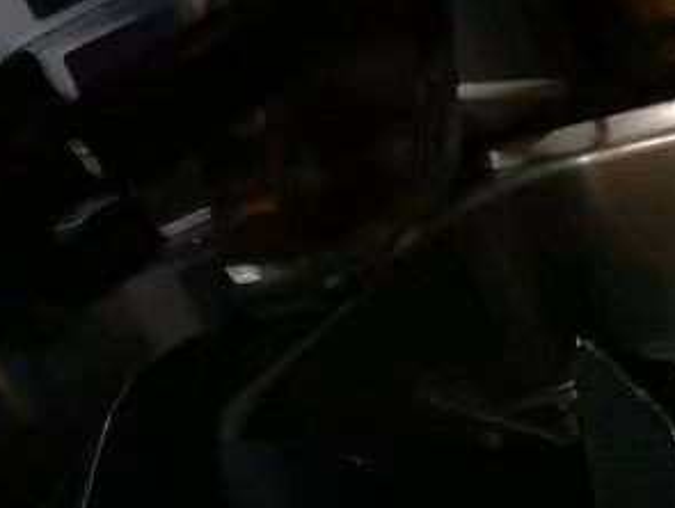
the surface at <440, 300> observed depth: 60 centimetres
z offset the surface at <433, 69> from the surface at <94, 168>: 5 centimetres
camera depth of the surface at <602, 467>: 10 centimetres
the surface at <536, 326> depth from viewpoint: 63 centimetres
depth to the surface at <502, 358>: 61 centimetres
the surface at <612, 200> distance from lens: 63 centimetres
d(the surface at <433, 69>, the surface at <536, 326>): 40 centimetres
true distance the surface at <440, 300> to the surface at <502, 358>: 6 centimetres
